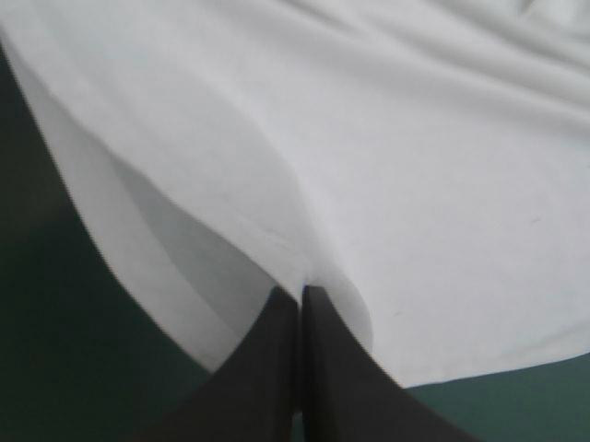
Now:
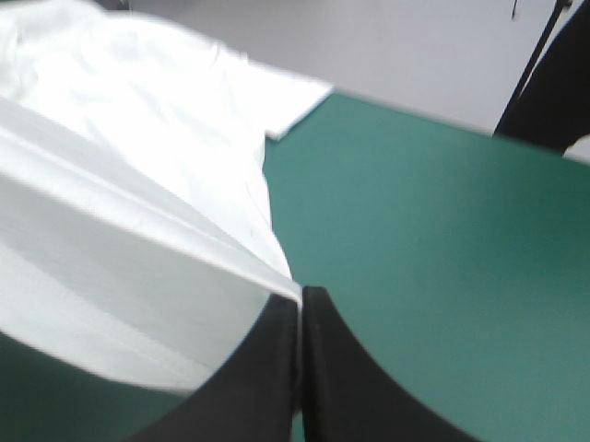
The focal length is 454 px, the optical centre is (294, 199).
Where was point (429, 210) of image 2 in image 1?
out of view
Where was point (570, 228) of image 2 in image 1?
out of view
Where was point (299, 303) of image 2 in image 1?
on the gripper
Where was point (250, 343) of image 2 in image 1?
on the gripper
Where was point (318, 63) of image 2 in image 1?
out of view
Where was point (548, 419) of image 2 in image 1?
out of view
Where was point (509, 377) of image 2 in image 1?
out of view
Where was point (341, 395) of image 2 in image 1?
on the gripper
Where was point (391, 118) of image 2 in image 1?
out of view
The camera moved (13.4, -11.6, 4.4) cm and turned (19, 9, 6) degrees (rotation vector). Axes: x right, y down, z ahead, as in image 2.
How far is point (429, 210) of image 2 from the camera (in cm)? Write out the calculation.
In image 1: out of view, so can't triangulate
Depth ≈ 37.2 cm
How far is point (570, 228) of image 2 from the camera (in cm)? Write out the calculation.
In image 1: out of view, so can't triangulate
Depth ≈ 37.0 cm
